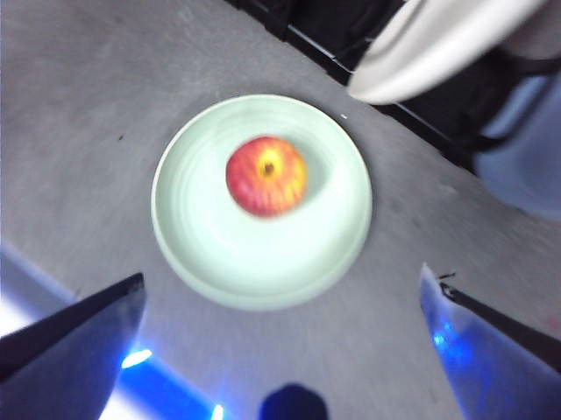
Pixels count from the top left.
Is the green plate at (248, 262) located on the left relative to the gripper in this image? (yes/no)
Yes.
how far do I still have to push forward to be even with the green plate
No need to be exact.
8in.
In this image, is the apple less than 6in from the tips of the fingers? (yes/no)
No.
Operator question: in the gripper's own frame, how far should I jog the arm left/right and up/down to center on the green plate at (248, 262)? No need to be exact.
Left by 1in, down by 4in.
